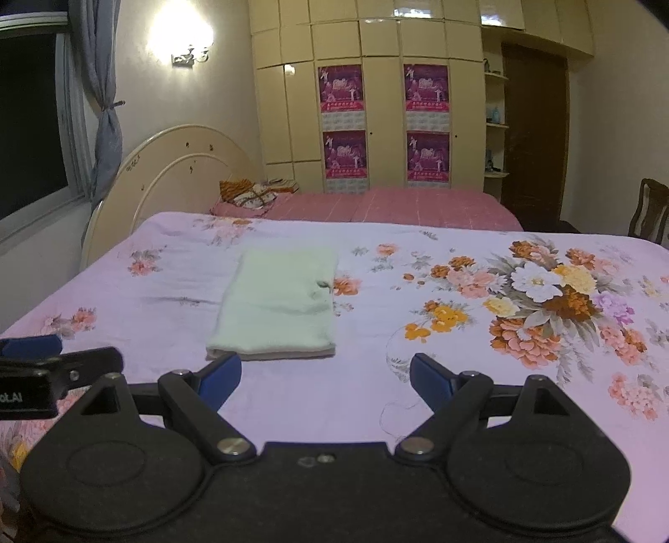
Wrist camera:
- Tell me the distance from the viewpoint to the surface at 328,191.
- Measured from the camera, the surface at 328,191 is 294.2cm away.
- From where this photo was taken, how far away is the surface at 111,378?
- Seen from the camera, the surface at 111,378 lies at a depth of 7.6cm.
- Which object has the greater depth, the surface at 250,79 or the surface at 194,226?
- Depth comparison of the surface at 250,79 and the surface at 194,226: the farther is the surface at 250,79.
